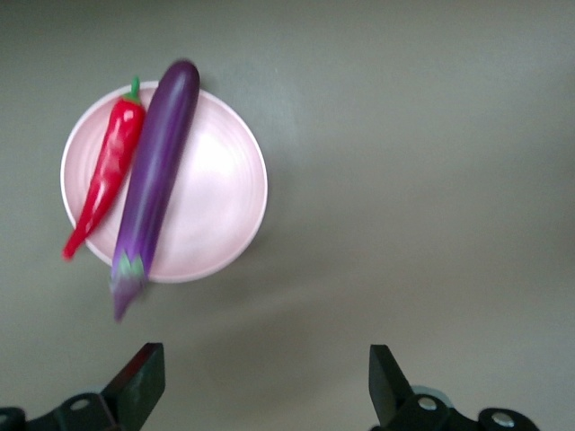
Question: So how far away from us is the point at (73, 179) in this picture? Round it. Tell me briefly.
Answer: In this image, the depth of the point at (73, 179) is roughly 0.34 m.

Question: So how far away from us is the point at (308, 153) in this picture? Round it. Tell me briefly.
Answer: In this image, the depth of the point at (308, 153) is roughly 0.39 m.

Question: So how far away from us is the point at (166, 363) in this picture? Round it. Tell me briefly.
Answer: In this image, the depth of the point at (166, 363) is roughly 0.40 m.

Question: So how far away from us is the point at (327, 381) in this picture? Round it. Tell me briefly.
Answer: In this image, the depth of the point at (327, 381) is roughly 0.45 m.

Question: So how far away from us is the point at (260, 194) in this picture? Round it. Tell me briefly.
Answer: In this image, the depth of the point at (260, 194) is roughly 0.37 m.

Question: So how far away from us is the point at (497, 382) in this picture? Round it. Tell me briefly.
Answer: In this image, the depth of the point at (497, 382) is roughly 0.50 m.

